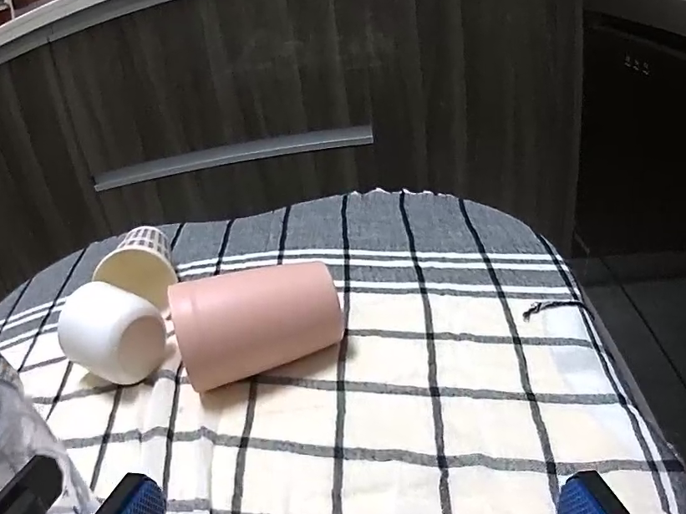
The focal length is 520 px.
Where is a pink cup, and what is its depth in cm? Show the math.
Pixel: (243, 323)
Endpoints: (177, 342), (335, 290)
Apparent span = sqrt((335 - 177)**2 + (342 - 290)**2) = 166 px
Actual span ~ 10.2 cm
Depth = focal length * actual span / apparent span = 520 * 10.2 / 166 = 32.0 cm
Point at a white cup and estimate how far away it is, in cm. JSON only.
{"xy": [113, 331], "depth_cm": 31.3}
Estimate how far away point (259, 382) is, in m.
0.336
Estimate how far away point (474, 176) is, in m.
0.955
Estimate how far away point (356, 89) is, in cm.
84.7
